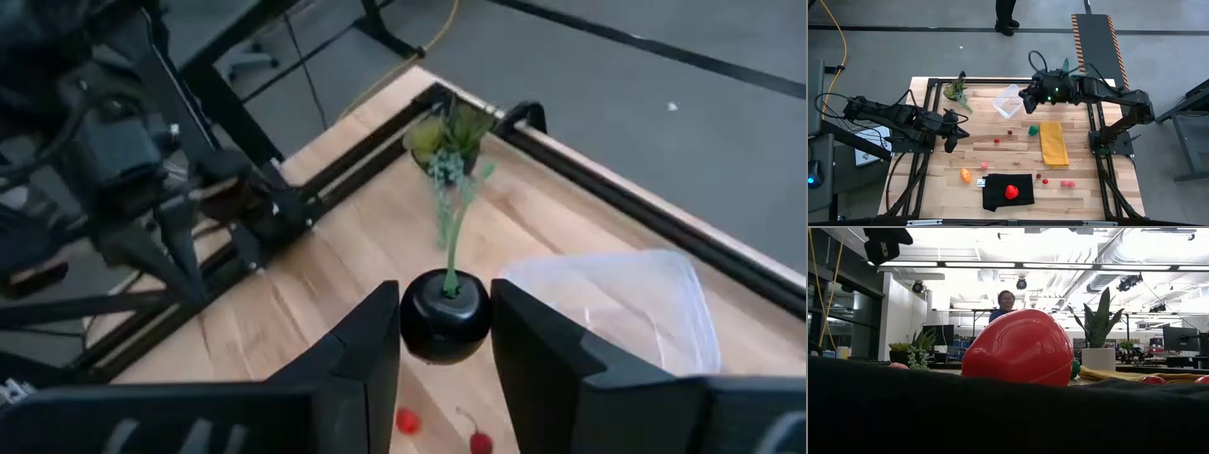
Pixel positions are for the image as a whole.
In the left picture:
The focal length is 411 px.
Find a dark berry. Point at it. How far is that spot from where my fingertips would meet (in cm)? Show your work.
Where the fingertips would meet: pixel (450, 298), depth: about 10.9 cm
Dark berry: pixel (444, 315), depth: about 10.3 cm
Forward = object depth - fingertip depth = 10.3 - 10.9 = -0.6 cm
Right of the fingertips: about -0.2 cm
Down from the fingertips: about 0.3 cm
Straight-line distance = sqrt(forward^2 + right^2 + down^2) = sqrt((-0.6)^2 + (-0.2)^2 + 0.3^2) = 0.7 cm
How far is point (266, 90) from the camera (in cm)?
266.3
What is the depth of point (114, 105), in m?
0.311
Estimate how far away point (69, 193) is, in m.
0.280
